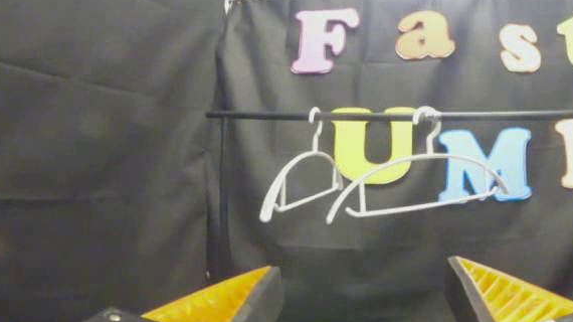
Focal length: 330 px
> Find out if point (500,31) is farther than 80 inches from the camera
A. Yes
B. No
B
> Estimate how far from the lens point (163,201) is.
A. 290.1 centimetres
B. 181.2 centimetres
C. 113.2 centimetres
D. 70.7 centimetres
C
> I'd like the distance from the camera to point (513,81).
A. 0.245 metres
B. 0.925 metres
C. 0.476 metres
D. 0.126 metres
B
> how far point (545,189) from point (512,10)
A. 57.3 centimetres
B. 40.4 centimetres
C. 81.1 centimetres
C
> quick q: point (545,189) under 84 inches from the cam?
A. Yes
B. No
A
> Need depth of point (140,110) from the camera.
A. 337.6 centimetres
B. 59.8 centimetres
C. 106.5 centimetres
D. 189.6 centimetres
C
